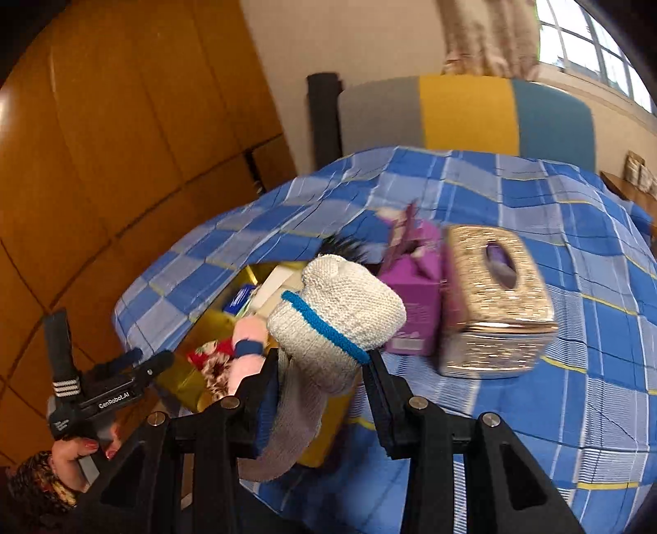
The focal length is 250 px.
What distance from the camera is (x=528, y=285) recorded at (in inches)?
7.54

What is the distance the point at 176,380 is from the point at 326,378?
343mm

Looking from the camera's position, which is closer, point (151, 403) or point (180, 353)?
point (180, 353)

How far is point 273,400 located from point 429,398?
21.7 cm

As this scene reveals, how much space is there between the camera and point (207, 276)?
1.898ft

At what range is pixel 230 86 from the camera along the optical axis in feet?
3.080

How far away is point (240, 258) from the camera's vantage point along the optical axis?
59.2 centimetres

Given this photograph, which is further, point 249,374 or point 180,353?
point 180,353

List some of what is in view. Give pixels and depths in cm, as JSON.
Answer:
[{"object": "cream sock", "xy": [337, 312], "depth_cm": 10.0}]

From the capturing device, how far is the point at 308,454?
0.600ft

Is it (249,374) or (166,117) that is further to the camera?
(166,117)

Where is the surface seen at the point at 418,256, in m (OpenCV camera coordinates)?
(0.087, -0.027, 0.217)

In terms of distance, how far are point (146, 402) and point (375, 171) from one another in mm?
1345

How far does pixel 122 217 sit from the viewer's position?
2.300 ft

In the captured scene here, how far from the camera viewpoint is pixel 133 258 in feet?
2.539

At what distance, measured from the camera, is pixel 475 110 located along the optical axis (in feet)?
2.047

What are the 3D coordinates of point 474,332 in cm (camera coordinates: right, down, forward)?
(13.3, 4.0, 19.0)

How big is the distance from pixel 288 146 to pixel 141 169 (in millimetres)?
963
